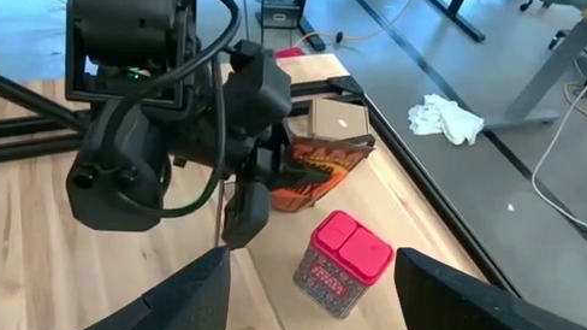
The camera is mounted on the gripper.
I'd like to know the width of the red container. About 0.058 m.
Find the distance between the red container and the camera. About 0.318 m.
